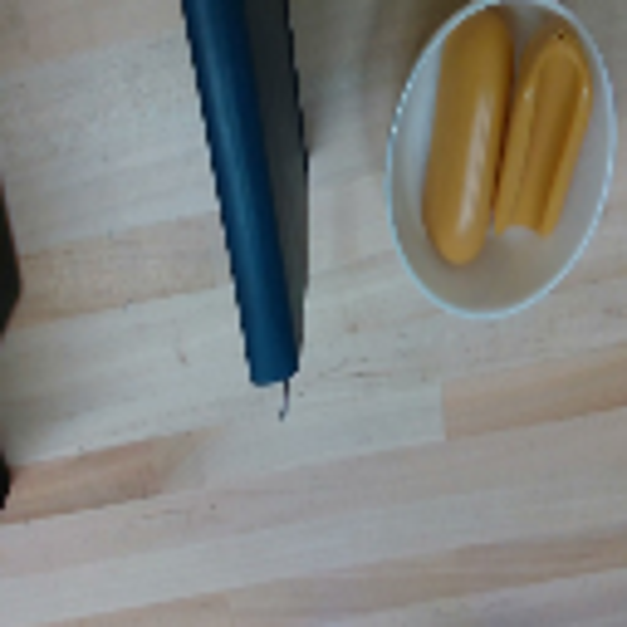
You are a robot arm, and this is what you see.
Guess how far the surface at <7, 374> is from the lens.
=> 0.376 metres.
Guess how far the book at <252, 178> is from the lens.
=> 0.150 metres.
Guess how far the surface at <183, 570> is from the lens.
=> 0.426 metres.
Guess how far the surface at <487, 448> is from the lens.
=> 0.385 metres.
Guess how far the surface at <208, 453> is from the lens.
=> 0.393 metres.
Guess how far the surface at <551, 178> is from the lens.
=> 0.293 metres.
